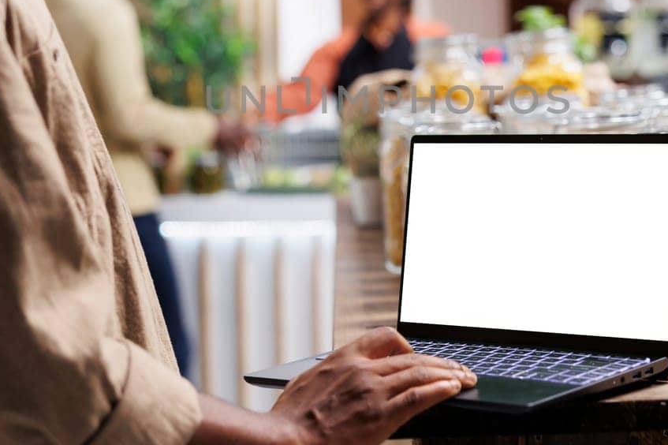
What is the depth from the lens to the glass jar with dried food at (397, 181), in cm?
192.3
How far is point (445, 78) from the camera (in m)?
2.271
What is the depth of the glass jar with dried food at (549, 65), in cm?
216.6
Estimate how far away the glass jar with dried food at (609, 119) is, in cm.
160.6
